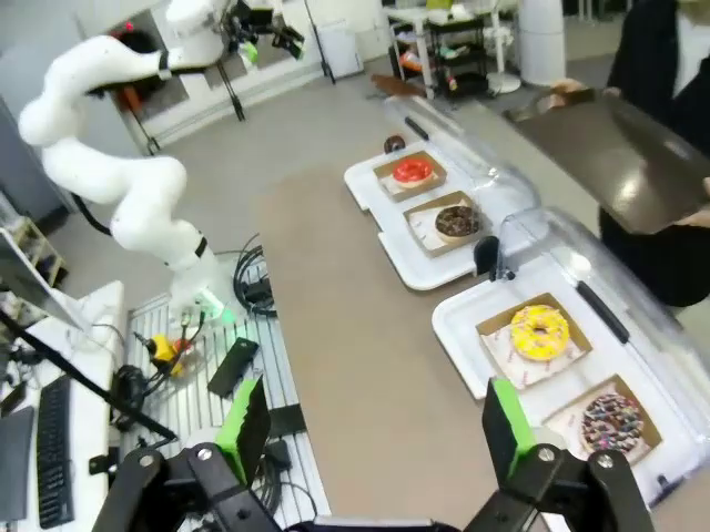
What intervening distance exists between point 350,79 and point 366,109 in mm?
867

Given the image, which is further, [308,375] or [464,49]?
[464,49]

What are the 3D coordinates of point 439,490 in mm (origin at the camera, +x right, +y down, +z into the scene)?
(114, 290, 482)

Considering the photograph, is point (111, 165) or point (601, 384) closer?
point (601, 384)

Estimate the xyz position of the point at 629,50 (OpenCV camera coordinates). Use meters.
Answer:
(0.474, -0.390, 0.500)

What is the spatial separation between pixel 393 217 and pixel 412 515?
59.0 centimetres

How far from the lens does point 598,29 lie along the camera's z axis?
379.7cm

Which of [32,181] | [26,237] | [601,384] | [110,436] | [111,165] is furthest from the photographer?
[32,181]

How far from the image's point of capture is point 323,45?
3641 millimetres

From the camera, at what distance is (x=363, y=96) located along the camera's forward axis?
3.40 m

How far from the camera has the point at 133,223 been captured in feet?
2.42

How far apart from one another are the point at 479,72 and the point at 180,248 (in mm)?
3024

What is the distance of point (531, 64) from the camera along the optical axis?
2.80m

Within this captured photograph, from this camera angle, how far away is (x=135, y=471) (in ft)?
0.27

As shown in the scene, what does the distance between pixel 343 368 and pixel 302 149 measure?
2605mm

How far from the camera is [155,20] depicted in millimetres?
3060

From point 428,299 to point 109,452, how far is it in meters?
0.80

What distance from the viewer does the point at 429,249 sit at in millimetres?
769

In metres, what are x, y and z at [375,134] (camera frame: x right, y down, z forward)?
(0.144, -1.017, 2.791)

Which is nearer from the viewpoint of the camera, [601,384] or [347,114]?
[601,384]

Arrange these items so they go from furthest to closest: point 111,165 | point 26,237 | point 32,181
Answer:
point 32,181
point 26,237
point 111,165

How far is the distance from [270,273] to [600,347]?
0.66m

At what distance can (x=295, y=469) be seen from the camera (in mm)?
697
